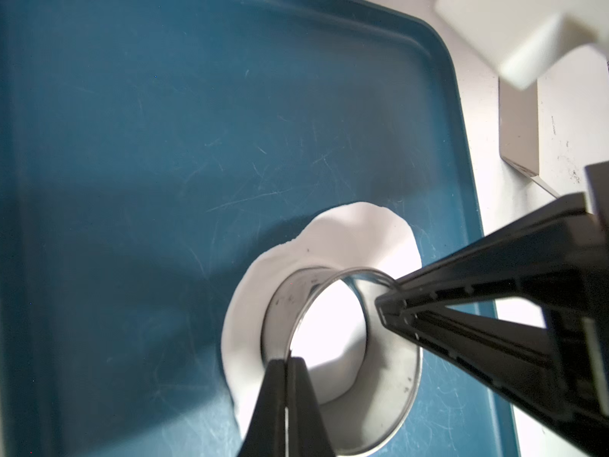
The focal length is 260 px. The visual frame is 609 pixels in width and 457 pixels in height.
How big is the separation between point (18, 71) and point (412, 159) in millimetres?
198

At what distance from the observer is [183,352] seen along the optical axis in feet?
0.34

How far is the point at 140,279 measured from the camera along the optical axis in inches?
3.92

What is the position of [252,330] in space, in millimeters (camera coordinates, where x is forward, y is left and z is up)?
(117, 24, -43)

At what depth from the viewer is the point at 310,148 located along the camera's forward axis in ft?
0.46

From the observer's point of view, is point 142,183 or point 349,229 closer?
point 142,183

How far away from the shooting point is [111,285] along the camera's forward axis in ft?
0.31

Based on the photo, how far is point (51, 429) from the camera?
3.31 inches

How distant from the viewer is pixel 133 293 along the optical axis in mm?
98

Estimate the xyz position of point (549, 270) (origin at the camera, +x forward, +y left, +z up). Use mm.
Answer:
(70, -63, -10)

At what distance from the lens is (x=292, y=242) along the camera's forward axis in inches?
5.11

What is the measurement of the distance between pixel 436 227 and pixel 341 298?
0.297 feet

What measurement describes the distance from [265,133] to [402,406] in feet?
0.45

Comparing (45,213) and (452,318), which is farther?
(452,318)

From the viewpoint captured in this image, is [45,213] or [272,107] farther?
[272,107]

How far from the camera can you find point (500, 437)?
0.20 m

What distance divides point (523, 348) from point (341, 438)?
7.9cm
